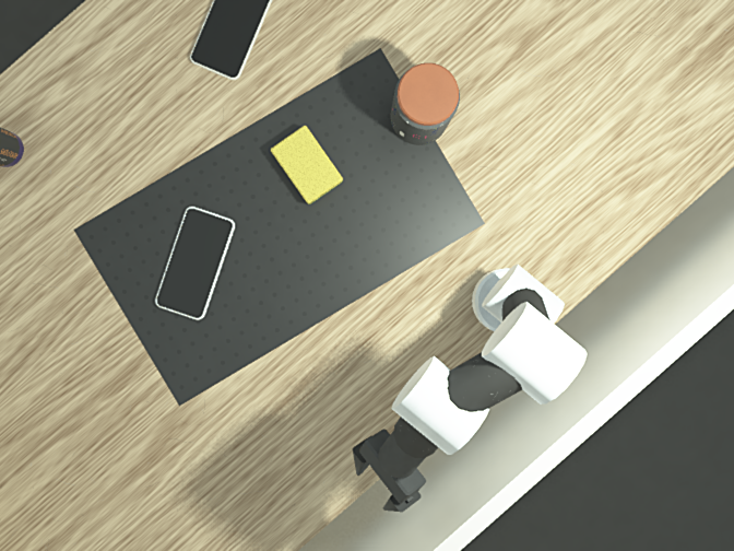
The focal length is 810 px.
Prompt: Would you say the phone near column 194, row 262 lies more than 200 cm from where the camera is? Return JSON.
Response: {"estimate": false}

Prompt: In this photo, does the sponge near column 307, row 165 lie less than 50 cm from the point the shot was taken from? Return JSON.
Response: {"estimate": false}

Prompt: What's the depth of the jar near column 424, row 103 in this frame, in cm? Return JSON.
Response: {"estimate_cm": 98.9}

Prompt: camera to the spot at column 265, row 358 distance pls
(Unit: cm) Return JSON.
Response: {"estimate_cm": 113.9}

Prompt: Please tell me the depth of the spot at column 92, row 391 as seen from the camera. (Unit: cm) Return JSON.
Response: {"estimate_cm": 113.7}

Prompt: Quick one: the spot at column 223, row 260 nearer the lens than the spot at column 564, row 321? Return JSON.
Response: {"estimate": true}

